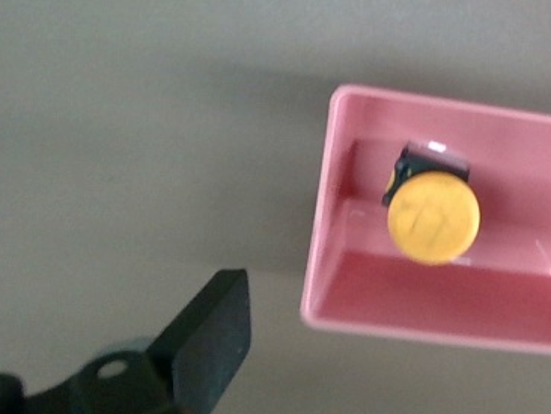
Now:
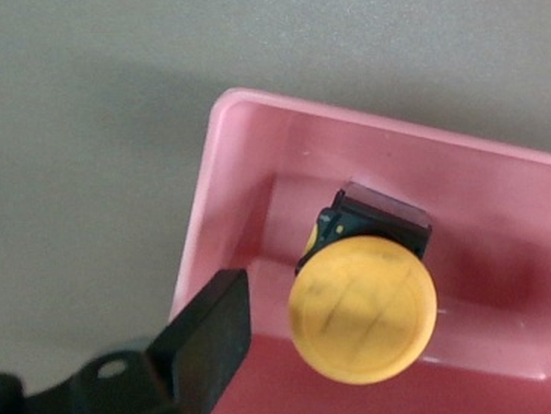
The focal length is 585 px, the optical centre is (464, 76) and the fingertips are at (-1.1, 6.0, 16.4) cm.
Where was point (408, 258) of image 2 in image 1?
[461, 184]
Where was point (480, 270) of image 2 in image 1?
[504, 197]
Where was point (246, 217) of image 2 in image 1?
[344, 170]
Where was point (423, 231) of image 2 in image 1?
[464, 172]
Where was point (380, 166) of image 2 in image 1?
[430, 129]
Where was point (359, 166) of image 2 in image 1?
[415, 130]
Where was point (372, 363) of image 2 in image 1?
[442, 250]
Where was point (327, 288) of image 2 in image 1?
[412, 204]
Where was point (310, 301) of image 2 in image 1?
[403, 213]
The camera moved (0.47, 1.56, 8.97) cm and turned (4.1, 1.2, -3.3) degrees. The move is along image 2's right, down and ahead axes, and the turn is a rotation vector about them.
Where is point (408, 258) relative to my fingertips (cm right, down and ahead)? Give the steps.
In image 1: (461, 184)
Lens distortion: small
Without the rotation = (461, 184) rotated by (-4.1, -1.2, 3.3) degrees = (441, 227)
Shift in x = 441 − 408 = 33 px
Pixels from centre = 441 − 464 = -23 px
Depth = (focal length × move right − pixels from centre × move ahead) / shift = (585 × 0.47 − (-23) × 8.97) / 33 = (274.95 − (-206.31)) / 33 = 481.26 / 33 = 14.6 cm
Right of the camera = (x − centre x) × depth / focal length = (408 − 464) × 14.6 / 585 = -1.4 cm
Down from the camera = (y − centre y) × depth / focal length = (258 − 76) × 14.6 / 585 = 4.5 cm
From the fingertips = (right, down, depth) − fingertips = (-1.4, 4.5, 14.6) − (-1.1, 6.0, 16.4) = (-0.3, -1.5, -1.8) cm
Would closing now pinch that exact spot? maybe
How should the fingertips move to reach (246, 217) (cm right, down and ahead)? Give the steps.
In image 1: (344, 170)
Lens distortion: small
Without the rotation = (344, 170) rotated by (-4.1, -1.2, 3.3) degrees = (323, 206)
Shift in x = 323 − 246 = 77 px
Pixels from centre = 323 − 464 = -141 px
Depth = (focal length × move right − pixels from centre × move ahead) / shift = (585 × 0.47 − (-141) × 8.97) / 77 = (274.95 − (-1264.77)) / 77 = 1539.72 / 77 = 20.0 cm
Right of the camera = (x − centre x) × depth / focal length = (246 − 464) × 20.0 / 585 = -7.5 cm
Down from the camera = (y − centre y) × depth / focal length = (217 − 76) × 20.0 / 585 = 4.8 cm
From the fingertips = (right, down, depth) − fingertips = (-7.5, 4.8, 20.0) − (-1.1, 6.0, 16.4) = (-6.4, -1.2, 3.6) cm
Would closing now pinch that exact spot? no
